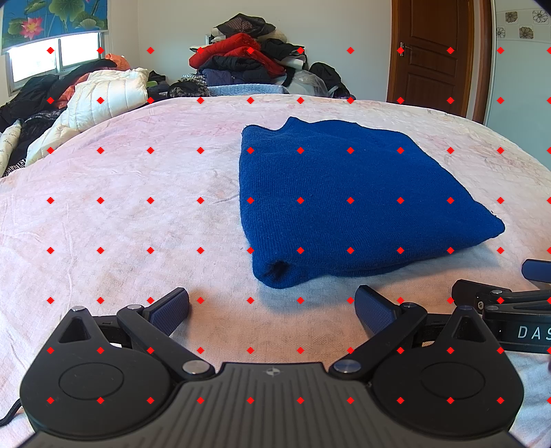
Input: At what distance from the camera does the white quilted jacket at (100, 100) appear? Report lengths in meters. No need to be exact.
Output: 0.58
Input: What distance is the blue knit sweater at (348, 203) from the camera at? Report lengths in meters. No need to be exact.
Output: 0.18
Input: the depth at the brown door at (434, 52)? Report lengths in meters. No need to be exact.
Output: 1.59
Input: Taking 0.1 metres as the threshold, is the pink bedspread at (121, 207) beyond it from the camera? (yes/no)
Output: Yes.
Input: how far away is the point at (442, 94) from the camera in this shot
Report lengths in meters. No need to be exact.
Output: 1.79
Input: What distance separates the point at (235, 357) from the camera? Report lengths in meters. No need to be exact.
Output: 0.12
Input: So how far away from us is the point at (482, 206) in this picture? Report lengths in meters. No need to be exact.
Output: 0.17
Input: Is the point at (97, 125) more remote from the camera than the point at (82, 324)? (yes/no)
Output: Yes.
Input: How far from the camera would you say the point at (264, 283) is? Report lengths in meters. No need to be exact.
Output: 0.15
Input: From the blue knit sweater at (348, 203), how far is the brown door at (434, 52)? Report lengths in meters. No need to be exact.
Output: 2.54
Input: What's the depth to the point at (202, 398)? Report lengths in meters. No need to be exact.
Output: 0.05
